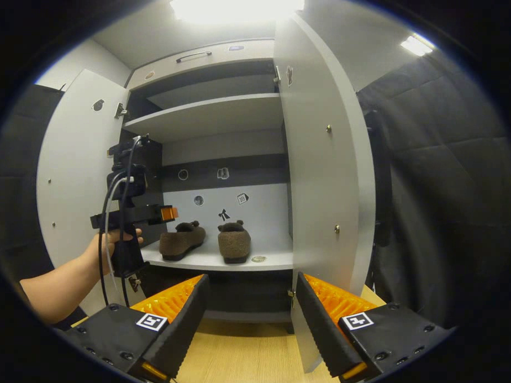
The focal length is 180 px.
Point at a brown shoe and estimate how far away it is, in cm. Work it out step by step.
Position in the image: (233, 236)
Opposite edges: (218, 244), (250, 240)
Size in the image = √((250 − 218)² + (244 − 240)²) = 32 px
True size ≈ 8.0 cm
Distance from the camera = focal length × true size / size in the image = 180 × 8.0 / 32 = 45.0 cm
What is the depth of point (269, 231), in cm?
63.0
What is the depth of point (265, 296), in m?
0.48
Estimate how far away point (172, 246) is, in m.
0.41
